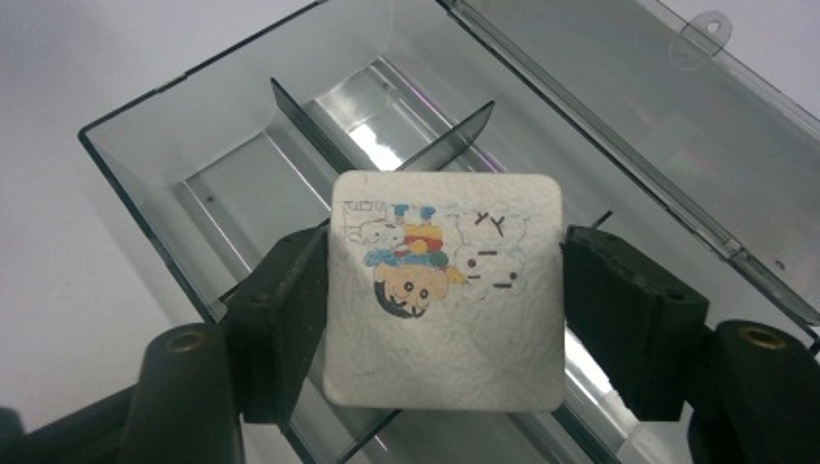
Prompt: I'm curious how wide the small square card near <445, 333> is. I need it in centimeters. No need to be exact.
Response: Around 5 centimeters

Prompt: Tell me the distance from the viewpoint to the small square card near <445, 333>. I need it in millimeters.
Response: Around 93 millimeters

